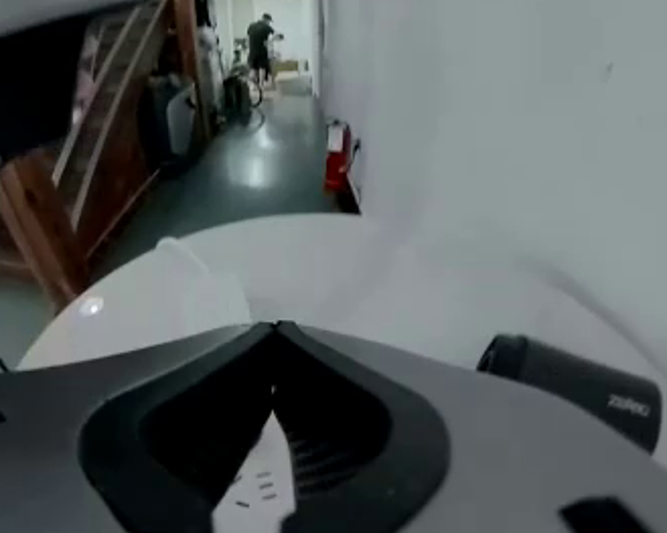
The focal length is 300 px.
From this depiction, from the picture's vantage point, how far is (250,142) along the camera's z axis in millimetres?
2598

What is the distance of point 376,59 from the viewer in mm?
1067

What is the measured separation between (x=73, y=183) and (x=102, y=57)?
74.4 cm

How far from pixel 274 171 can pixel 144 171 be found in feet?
3.229

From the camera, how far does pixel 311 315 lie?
282mm

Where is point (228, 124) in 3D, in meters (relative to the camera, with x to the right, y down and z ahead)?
(-1.127, -1.501, 2.913)

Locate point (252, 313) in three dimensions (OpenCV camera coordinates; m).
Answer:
(-0.072, 0.044, 0.280)

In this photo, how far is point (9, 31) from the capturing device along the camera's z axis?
4.1 cm

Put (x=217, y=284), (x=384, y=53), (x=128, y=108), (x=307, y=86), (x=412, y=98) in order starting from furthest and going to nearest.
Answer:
(x=307, y=86), (x=128, y=108), (x=384, y=53), (x=412, y=98), (x=217, y=284)

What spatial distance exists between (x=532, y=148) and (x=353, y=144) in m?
1.381

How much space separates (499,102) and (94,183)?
1714 mm

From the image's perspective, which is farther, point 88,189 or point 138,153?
point 138,153

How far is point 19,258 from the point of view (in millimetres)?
1089

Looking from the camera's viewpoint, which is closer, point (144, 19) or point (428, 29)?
point (428, 29)

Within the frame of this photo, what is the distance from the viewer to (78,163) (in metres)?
1.148

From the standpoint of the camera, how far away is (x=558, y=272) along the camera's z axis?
1.245ft

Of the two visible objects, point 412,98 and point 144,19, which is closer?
point 412,98

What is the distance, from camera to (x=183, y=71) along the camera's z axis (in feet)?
6.799

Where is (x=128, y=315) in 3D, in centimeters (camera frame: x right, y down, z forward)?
(-18.4, 5.4, 25.2)

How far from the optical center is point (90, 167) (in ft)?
3.925

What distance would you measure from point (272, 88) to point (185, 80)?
199.5 centimetres

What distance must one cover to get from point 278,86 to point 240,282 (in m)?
4.037

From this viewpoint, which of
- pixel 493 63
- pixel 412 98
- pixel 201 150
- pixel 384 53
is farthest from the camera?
pixel 201 150
